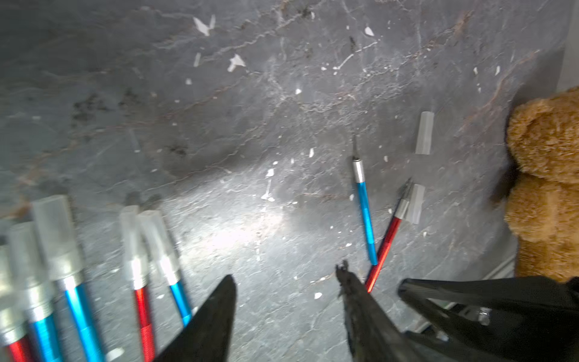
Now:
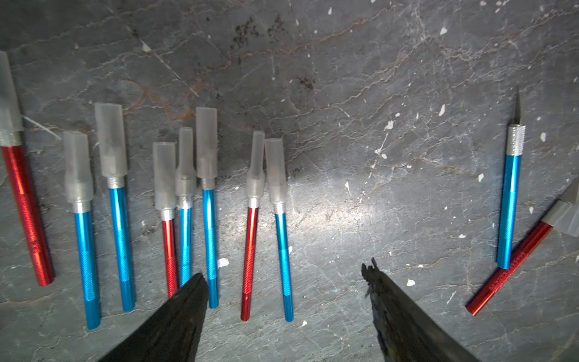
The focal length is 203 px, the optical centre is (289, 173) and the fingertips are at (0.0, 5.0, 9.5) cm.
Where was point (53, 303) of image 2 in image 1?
out of view
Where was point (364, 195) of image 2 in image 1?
[261, 237]
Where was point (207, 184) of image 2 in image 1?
[67, 283]
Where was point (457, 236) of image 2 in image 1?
[345, 246]
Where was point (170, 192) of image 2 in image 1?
[11, 309]
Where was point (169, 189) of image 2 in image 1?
[9, 306]
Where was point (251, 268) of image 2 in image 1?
[150, 348]
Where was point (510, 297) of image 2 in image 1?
[391, 277]
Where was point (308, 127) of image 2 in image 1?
[189, 190]
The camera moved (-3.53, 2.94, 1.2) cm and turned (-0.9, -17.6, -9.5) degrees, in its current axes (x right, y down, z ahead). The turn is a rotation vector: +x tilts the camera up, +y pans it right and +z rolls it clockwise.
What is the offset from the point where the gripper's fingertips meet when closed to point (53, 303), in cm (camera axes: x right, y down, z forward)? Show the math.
Match in image 1: out of view, so can't triangulate
Depth: about 15.3 cm
Right of the camera: about -17.8 cm
Down from the camera: about 9.2 cm
From the fingertips = (right, down, depth) - fingertips = (-17.8, 9.2, 15.3) - (0.0, 5.0, 9.5) = (-17.8, 4.2, 5.8) cm
Between the fingers? no
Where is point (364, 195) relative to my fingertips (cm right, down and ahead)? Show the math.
Match in image 1: (261, 237)
Lens distortion: small
With the camera's turn undone = (261, 237) rotated by (0.9, 17.6, 9.5) degrees = (314, 233)
Disparity in x = 314 - 364 = -50 px
Pixels from centre = 314 - 289 = 25 px
Depth = (focal length * move right - pixels from centre * move ahead) / disparity = (203 * (-3.53) - 25 * 1.2) / (-50) = (-716.59 - 30) / (-50) = -746.59 / (-50) = 14.9 cm
Right of the camera = (x - centre x) * depth / focal length = (364 - 289) * 14.9 / 203 = 5.5 cm
Down from the camera = (y - centre y) * depth / focal length = (195 - 173) * 14.9 / 203 = 1.6 cm
From the fingertips = (right, down, depth) - fingertips = (5.5, 1.6, 14.9) - (0.0, 5.0, 9.5) = (5.5, -3.4, 5.4) cm
Between the fingers? no
